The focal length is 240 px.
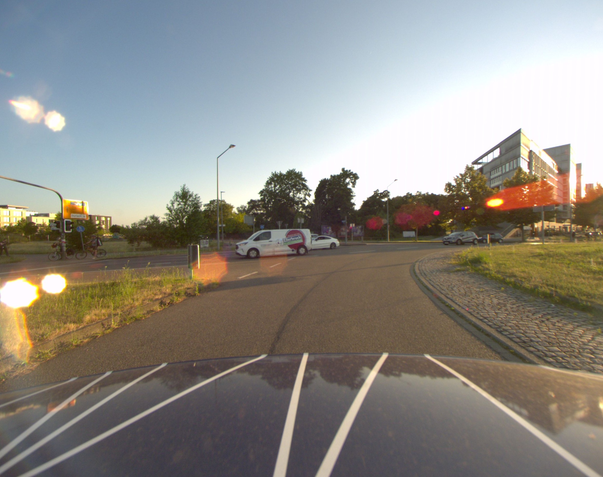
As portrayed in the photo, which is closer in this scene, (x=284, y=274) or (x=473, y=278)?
(x=473, y=278)

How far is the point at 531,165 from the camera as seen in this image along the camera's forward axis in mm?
67576

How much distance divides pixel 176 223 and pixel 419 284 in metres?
29.6

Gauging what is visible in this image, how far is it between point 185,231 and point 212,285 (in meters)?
25.0

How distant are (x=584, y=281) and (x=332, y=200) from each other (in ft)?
152

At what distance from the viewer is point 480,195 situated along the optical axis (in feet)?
122

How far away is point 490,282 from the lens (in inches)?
258

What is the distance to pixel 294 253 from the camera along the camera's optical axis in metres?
16.7

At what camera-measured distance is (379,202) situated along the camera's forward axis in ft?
225

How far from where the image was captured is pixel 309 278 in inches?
339

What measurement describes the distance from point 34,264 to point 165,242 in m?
12.5

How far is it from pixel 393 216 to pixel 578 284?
210 feet

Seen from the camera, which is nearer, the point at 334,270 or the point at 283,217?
the point at 334,270

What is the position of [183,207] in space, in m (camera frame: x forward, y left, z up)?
(29.50, 14.63, 3.91)

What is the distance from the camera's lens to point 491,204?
1437 inches

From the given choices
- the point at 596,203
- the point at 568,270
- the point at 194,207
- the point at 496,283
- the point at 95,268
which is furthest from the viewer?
the point at 596,203

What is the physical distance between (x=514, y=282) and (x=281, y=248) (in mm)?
12365

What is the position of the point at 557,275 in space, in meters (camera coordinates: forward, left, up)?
(6.62, -7.35, -1.06)

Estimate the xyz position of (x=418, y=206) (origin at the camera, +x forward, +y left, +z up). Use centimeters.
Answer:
(3981, -2005, 542)

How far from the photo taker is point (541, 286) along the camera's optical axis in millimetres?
5627

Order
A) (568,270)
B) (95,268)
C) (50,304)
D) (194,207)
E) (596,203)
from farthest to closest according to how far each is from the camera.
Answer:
(596,203)
(194,207)
(95,268)
(568,270)
(50,304)

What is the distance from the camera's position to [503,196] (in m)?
39.8

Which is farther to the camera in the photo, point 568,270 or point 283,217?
point 283,217
